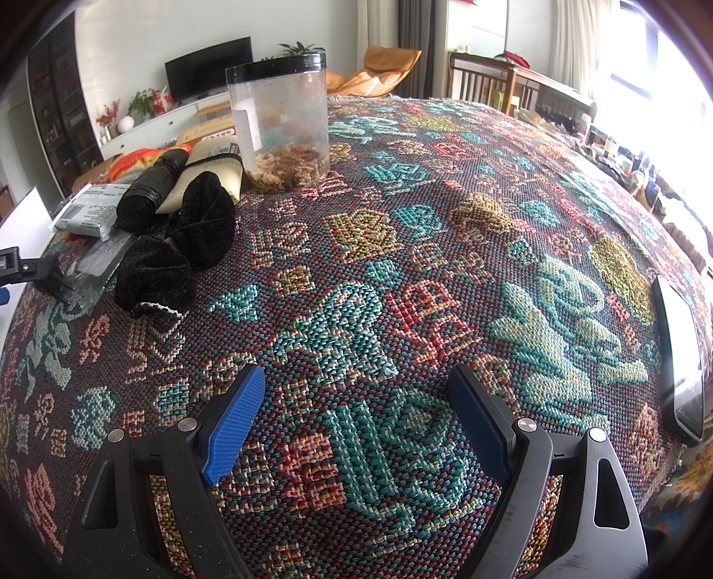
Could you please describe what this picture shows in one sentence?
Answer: A gripper with two blue-padded fingers is held over a colourful patterned cloth, with a clear jar, some packets and black fabric items towards the left, a phone-like device at the right edge, and a bright living room behind.
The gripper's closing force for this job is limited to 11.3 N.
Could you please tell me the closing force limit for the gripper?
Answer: The gripper's closing force is limited to 11.3 N.
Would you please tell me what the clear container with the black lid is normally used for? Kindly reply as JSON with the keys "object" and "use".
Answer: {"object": "clear container with a black lid", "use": "storing food or other small items"}
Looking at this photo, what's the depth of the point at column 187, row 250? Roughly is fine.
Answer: 0.15 m
